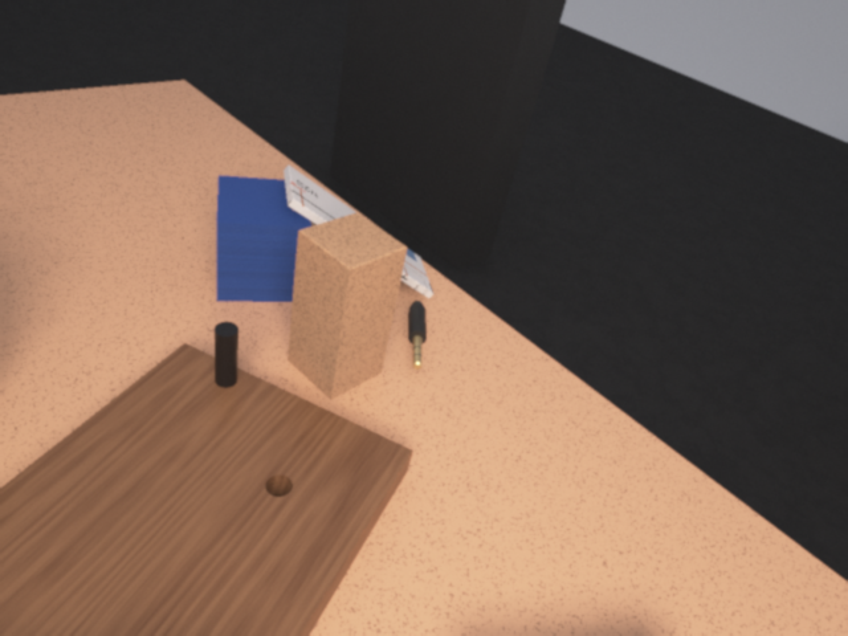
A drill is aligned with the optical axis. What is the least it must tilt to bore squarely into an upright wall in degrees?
37
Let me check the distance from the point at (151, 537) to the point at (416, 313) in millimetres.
236
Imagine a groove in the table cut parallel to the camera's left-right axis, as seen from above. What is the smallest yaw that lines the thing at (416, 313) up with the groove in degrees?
89
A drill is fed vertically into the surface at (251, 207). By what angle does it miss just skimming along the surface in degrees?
90
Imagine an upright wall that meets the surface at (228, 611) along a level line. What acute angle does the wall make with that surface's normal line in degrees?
0
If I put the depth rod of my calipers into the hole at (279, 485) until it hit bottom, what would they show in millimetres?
16
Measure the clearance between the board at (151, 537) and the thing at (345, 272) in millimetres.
23
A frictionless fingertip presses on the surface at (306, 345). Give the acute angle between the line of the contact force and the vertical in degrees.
90
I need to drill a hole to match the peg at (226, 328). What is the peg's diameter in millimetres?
13
